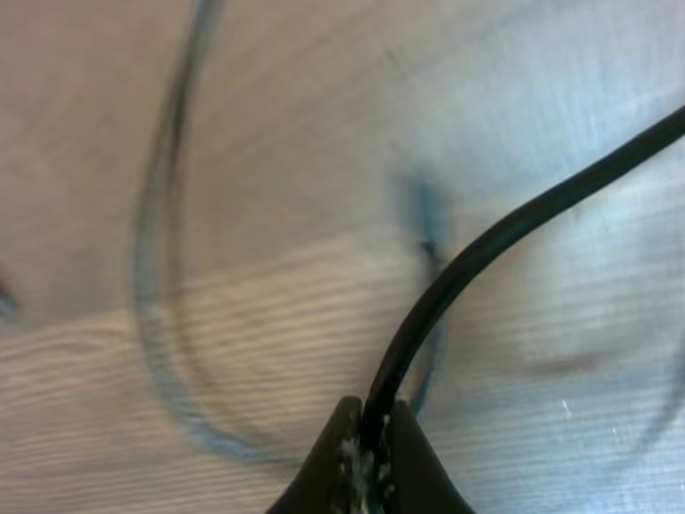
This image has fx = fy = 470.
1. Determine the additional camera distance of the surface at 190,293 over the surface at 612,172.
64 mm
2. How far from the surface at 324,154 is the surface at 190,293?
93 mm
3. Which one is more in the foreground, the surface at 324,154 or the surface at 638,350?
the surface at 638,350
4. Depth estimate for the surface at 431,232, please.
189 mm
